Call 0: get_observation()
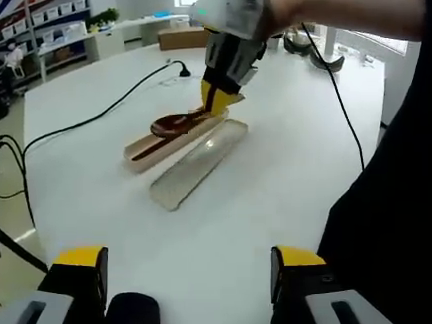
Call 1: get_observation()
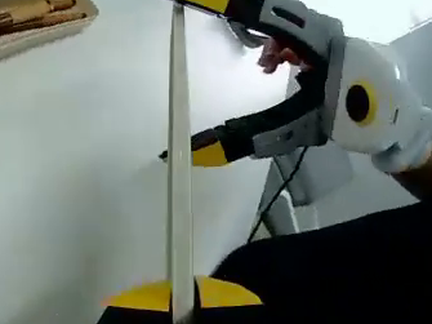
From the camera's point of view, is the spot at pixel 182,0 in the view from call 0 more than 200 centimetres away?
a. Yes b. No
a. Yes
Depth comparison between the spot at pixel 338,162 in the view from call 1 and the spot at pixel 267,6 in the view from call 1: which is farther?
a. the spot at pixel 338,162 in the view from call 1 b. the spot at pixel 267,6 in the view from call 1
a. the spot at pixel 338,162 in the view from call 1
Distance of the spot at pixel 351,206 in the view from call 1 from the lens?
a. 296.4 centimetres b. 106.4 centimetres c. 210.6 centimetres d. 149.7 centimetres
c. 210.6 centimetres
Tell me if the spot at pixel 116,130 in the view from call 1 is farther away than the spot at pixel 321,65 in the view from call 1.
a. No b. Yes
b. Yes
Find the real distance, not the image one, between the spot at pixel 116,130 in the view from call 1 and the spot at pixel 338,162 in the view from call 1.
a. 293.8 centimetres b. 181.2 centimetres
b. 181.2 centimetres
